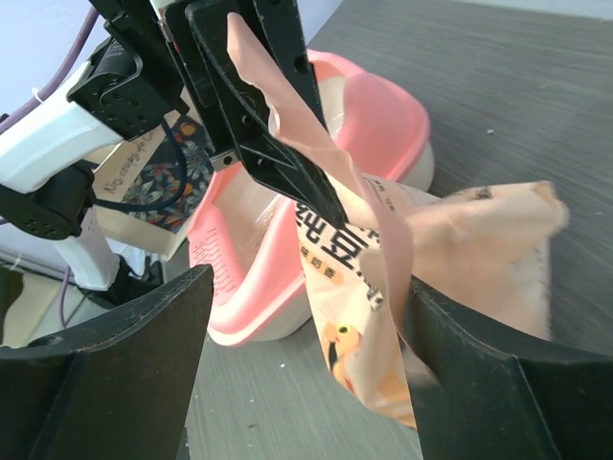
range the surface at 425,372 to the surface at 215,111 ... 0.179 metres
sensor-to-surface at 486,344 distance ... 0.074 metres
measured depth of the surface at 511,88 ... 0.416 metres
distance between the surface at 290,243 and the surface at 486,344 ... 0.303 metres
